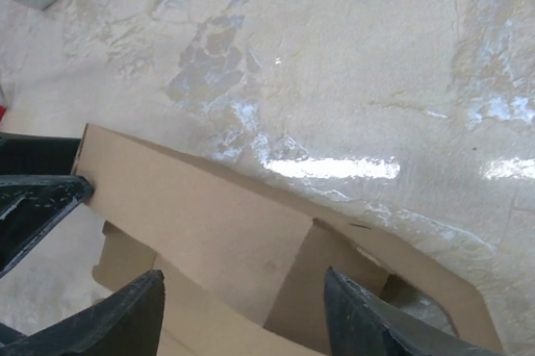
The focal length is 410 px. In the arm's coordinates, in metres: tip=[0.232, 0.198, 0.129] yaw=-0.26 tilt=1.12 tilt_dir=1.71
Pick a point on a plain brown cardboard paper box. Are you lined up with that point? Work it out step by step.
Plain brown cardboard paper box: at (250, 240)
Where the gripper would land if lowered straight down: (273, 277)
Error right in the image ≈ -0.011 m
Error up in the image ≈ 0.016 m
Image right, in the arm's axes = (cos(yaw), sin(yaw)) = (cos(-0.26), sin(-0.26)) = (0.966, -0.257)
Image up, in the arm's axes = (-sin(yaw), cos(yaw)) = (0.257, 0.966)
Move = error right × image right + error up × image up = -0.011 × (0.966, -0.257) + 0.016 × (0.257, 0.966) = (-0.007, 0.018) m
Target = tip + move = (0.232, 0.198) + (-0.007, 0.018) = (0.225, 0.216) m
Length of the move = √((-0.007)² + 0.018²) = 0.019 m
Lined up (within 0.02 m)? 0.019 < 0.02, so yes
